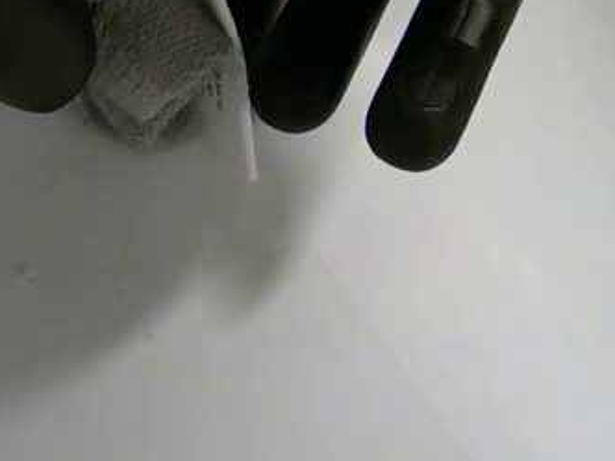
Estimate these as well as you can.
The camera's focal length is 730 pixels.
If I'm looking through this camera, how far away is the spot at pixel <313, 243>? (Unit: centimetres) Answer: Estimated at 17.2 cm.
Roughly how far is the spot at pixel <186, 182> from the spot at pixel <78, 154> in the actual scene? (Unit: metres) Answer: They're about 0.024 m apart.
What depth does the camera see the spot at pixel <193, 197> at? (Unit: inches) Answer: Depth: 5.9 in.
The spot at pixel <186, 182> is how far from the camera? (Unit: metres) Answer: Somewhere near 0.150 m.
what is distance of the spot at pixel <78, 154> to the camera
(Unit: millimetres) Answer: About 134 mm from the camera.
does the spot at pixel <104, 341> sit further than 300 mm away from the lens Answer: No
